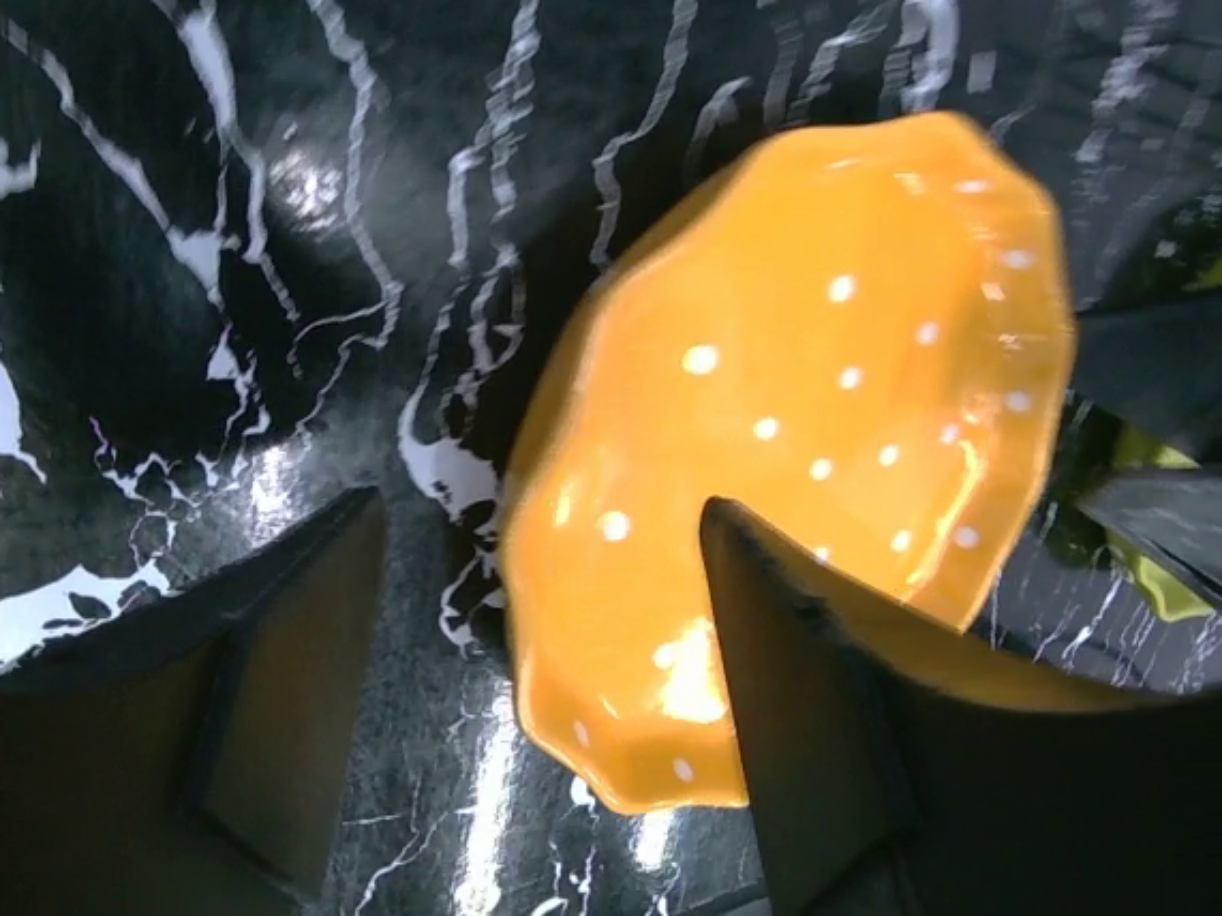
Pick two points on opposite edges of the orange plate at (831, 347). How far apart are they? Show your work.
True size: about 18.8 cm
Edge pixels: (526, 730), (1035, 183)
Size in the image = sqrt((1035 - 526)^2 + (730 - 183)^2) = 747 px
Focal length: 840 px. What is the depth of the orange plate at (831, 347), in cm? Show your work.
Depth = focal length * true size / size in the image = 840 * 18.8 / 747 = 21.1 cm
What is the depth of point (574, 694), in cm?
21.1
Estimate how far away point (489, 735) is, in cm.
21.9
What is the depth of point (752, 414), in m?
0.213
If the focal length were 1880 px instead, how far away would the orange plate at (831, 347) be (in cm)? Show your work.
Depth = focal length * true size / size in the image = 1880 * 18.8 / 747 = 47.3 cm
